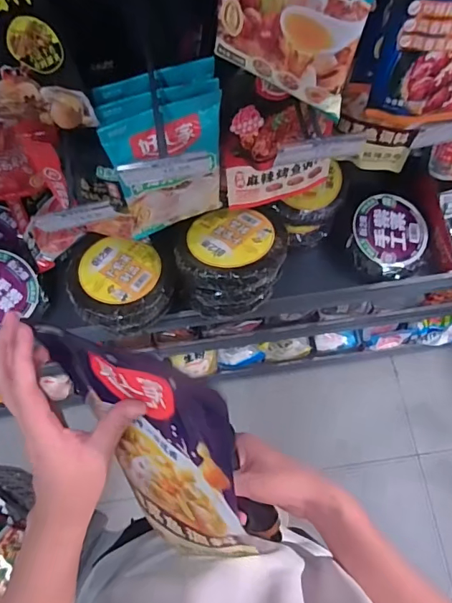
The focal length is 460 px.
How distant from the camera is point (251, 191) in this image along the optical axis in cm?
79.8

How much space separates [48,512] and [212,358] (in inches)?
42.36

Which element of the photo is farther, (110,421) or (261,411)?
(261,411)

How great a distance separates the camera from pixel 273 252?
82.9 cm

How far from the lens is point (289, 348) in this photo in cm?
139.3

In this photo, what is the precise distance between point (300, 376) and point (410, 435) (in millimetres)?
406

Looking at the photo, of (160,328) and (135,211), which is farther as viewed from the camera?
(160,328)

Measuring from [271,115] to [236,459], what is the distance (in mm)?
494

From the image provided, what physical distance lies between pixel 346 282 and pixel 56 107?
2.258 feet

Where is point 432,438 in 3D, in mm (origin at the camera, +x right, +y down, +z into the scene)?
(697, 464, 1558)

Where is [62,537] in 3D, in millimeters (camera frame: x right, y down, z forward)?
(-133, 193, 361)

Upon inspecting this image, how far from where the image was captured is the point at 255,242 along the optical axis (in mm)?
827

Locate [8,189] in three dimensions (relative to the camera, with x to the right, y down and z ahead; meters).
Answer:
(-0.423, -0.217, 0.892)

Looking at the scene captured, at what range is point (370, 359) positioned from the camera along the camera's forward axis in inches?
63.85

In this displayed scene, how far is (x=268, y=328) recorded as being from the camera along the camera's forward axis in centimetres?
122.5

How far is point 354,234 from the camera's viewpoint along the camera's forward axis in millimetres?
1009

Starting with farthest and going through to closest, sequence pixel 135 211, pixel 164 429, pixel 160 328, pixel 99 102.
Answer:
pixel 160 328, pixel 135 211, pixel 99 102, pixel 164 429

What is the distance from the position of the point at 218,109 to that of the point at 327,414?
1229 mm

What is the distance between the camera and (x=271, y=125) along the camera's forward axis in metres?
0.701

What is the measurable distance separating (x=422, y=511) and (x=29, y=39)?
1.605 metres

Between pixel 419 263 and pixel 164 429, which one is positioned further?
pixel 419 263

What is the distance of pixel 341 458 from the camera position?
5.137 ft

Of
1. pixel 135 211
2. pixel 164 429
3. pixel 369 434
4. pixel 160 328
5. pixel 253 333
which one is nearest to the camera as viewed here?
pixel 164 429
